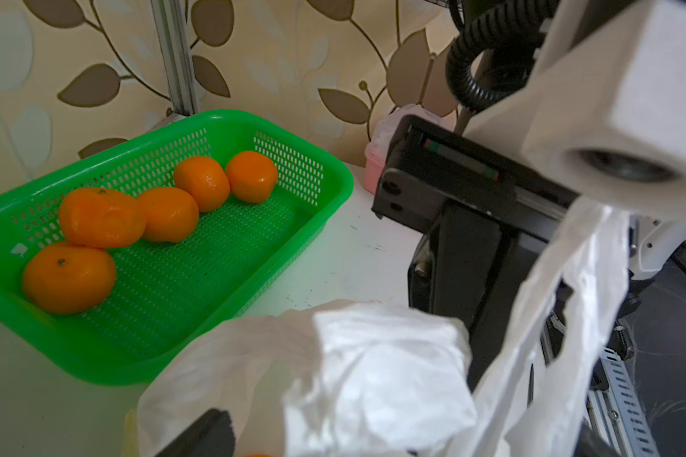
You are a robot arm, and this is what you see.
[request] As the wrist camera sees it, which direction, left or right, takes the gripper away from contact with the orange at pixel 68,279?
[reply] right
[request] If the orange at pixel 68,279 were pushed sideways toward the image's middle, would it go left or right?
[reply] right
